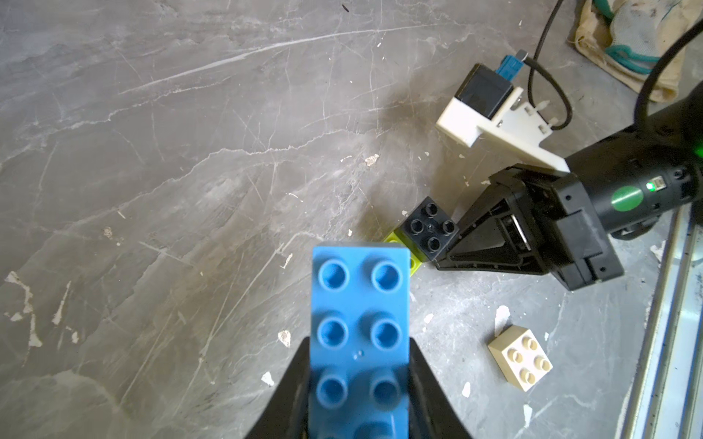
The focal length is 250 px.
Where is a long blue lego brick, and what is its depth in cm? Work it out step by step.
Location: (360, 340)
Opposite edges: (310, 341), (409, 341)
Span in the image = 409 - 310 = 99 px
Physical span: about 3.1 cm
Distance = focal length * physical span / span in the image = 250 * 3.1 / 99 = 7.8 cm
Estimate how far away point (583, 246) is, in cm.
13.8
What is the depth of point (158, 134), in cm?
22.9
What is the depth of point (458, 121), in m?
0.158
